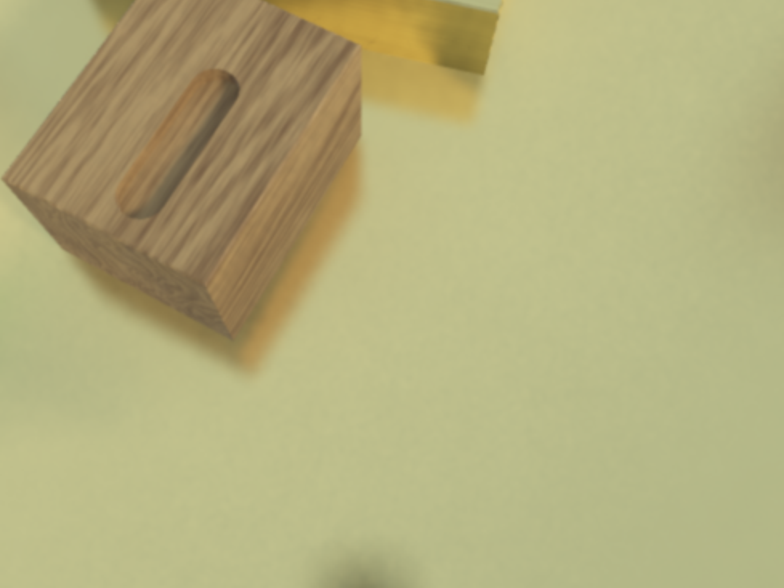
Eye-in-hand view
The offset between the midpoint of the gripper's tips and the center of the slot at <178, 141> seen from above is 10.6 cm.
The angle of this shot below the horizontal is 69 deg.
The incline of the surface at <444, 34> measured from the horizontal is 90 deg.
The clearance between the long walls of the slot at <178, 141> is 1.1 cm.
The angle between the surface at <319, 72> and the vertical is 90 deg.
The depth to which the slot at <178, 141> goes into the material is 0.4 cm.
